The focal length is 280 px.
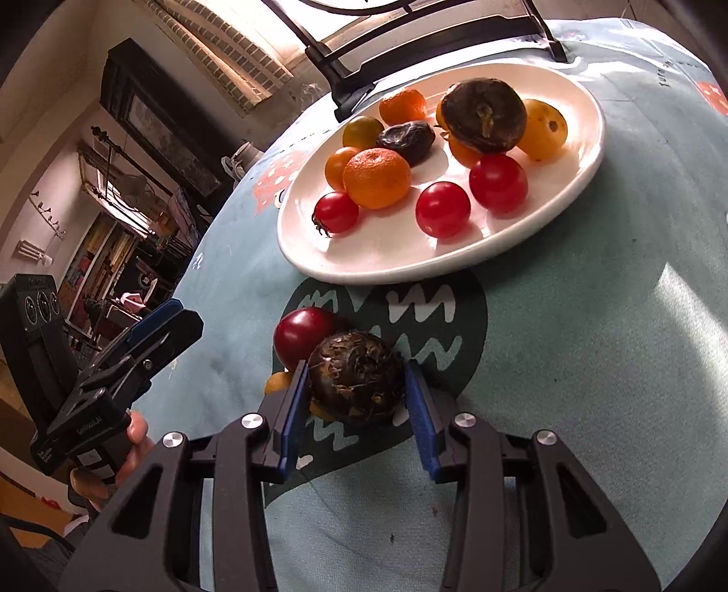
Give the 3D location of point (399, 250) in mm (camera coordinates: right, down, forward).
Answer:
(22, -27, 159)

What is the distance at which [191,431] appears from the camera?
21.0 centimetres

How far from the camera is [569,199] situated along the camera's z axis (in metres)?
0.080

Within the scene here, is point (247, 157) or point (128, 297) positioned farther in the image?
point (128, 297)

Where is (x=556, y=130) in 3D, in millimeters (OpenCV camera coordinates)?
(107, -91, 104)

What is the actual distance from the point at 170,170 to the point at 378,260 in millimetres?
1998

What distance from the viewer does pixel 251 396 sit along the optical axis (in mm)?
183

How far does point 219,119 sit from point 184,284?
4.565 feet

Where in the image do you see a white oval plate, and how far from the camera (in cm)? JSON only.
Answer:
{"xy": [386, 255], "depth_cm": 16.2}

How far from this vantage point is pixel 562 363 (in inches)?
3.32

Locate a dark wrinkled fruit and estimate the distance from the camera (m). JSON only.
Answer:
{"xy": [356, 383], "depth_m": 0.109}

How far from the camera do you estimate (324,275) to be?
13.7cm

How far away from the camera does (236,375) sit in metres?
0.206

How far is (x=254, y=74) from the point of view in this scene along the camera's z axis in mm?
828

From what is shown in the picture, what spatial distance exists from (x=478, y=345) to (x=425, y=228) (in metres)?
0.061

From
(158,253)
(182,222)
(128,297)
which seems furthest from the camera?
(158,253)

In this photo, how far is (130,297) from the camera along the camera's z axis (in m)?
2.655

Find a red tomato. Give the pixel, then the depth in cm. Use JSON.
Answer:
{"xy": [302, 335], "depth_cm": 13.6}

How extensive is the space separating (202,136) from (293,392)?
1661 millimetres

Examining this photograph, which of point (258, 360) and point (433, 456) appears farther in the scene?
point (258, 360)
